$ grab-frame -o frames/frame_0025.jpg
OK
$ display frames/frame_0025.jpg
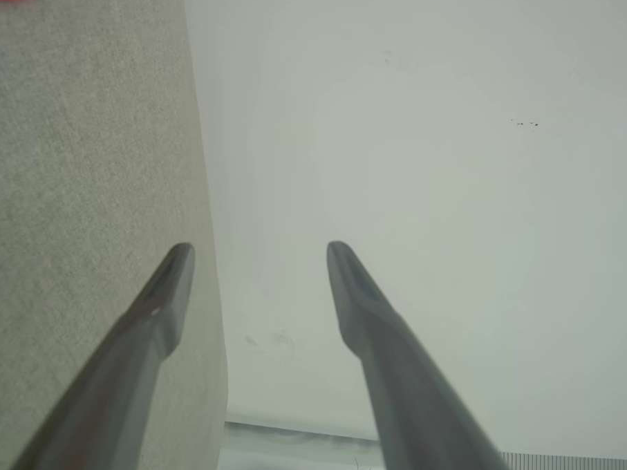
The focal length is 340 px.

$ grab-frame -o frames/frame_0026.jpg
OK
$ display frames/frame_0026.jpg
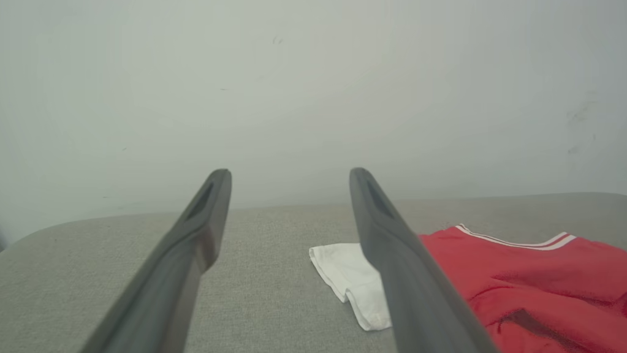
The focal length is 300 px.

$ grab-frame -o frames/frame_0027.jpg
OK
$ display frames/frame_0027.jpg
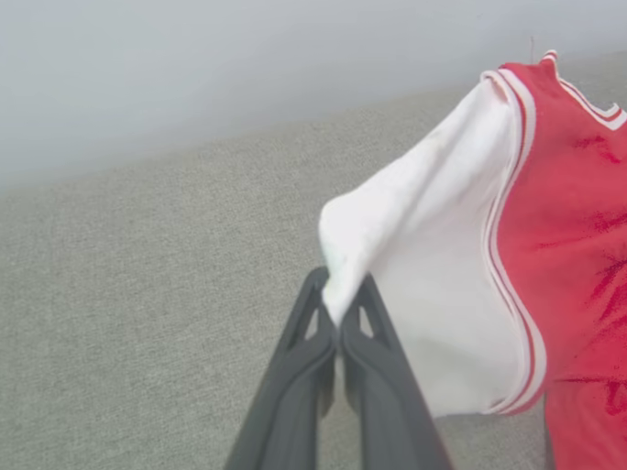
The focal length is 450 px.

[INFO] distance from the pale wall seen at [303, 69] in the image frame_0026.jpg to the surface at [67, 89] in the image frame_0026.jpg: 43.9 centimeters
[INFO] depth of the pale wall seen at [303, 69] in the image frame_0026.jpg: 56.9 centimeters
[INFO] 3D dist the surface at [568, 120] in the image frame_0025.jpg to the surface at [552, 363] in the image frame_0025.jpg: 65.4 centimeters
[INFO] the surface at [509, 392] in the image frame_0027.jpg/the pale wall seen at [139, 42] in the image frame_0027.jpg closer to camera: The surface at [509, 392] in the image frame_0027.jpg
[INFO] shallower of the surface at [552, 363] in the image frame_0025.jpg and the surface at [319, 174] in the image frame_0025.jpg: The surface at [319, 174] in the image frame_0025.jpg
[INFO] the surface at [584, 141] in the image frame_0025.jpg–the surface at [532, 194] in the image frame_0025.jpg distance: 11.5 centimeters
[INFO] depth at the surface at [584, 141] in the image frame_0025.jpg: 60.0 centimeters
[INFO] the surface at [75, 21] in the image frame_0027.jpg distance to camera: 45.7 centimeters
